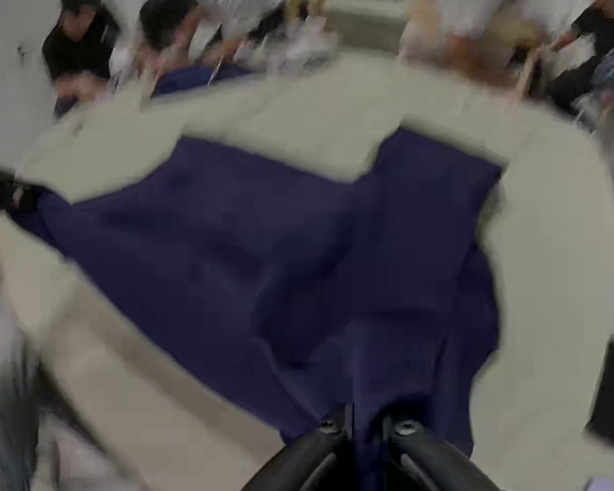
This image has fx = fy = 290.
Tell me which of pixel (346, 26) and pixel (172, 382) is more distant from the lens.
pixel (346, 26)
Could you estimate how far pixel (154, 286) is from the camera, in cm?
around 31.7cm
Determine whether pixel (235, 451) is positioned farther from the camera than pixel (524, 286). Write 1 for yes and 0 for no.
0
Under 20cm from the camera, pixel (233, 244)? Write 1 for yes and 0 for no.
0
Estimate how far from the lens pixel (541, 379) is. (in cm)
around 22.3cm
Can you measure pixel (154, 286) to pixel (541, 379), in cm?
around 45.2cm
